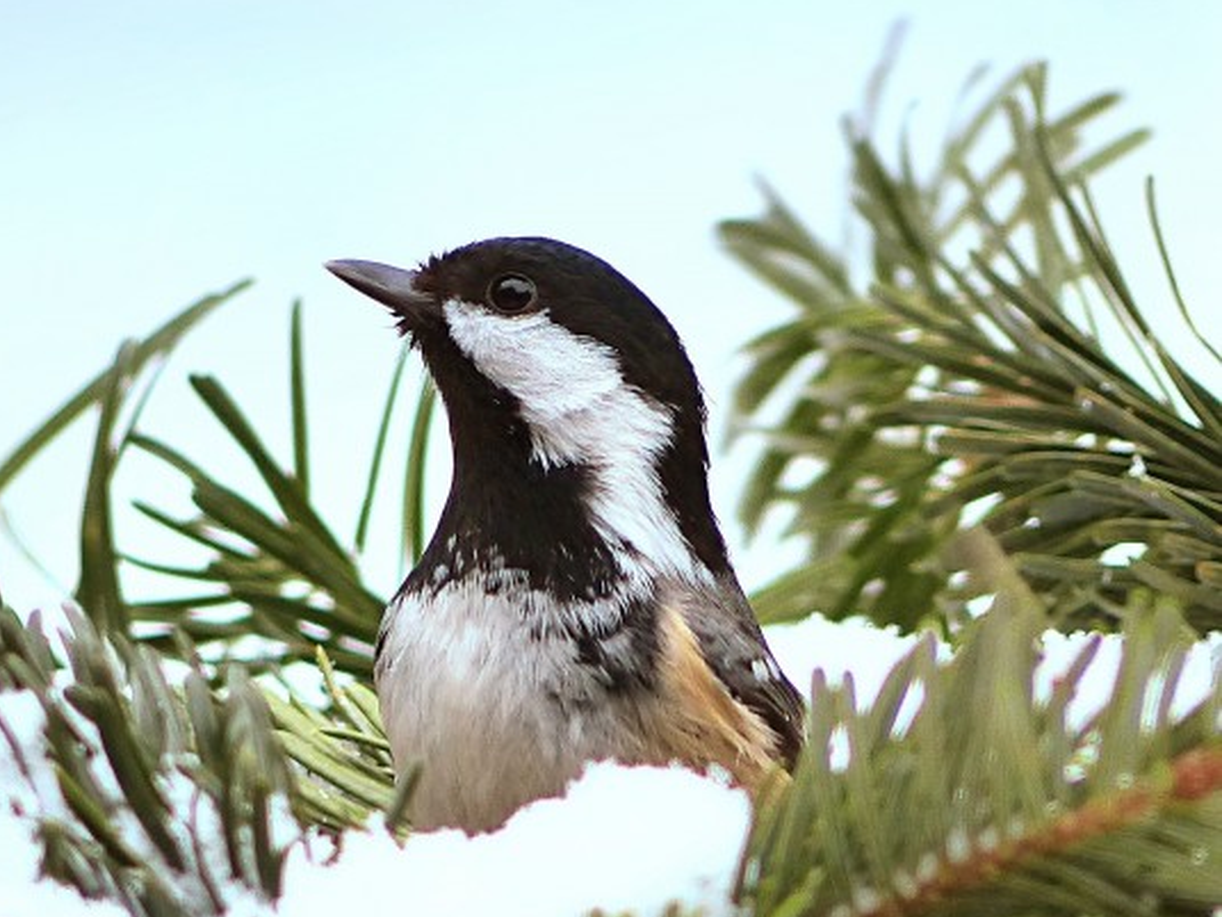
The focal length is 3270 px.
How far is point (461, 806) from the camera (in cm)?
23.1
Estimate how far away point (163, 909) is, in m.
0.168
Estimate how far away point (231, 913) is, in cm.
17.0
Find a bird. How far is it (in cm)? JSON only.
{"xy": [564, 548], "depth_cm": 25.7}
